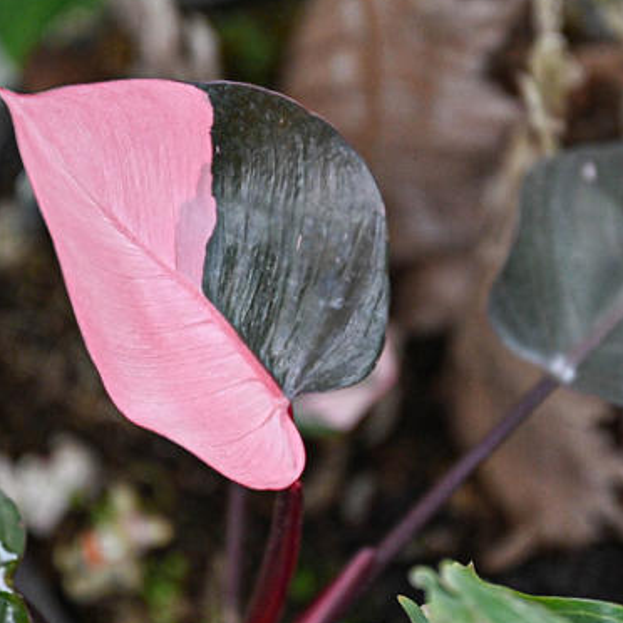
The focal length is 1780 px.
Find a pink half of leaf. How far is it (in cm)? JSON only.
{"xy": [151, 268], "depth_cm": 38.4}
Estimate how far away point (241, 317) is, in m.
0.407
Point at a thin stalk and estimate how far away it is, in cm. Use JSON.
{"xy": [456, 476], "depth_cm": 50.3}
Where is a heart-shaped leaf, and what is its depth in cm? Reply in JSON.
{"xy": [210, 258], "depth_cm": 39.9}
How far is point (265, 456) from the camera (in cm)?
39.9
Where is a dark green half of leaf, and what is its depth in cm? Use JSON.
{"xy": [293, 240], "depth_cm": 40.7}
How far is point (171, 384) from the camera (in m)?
0.388
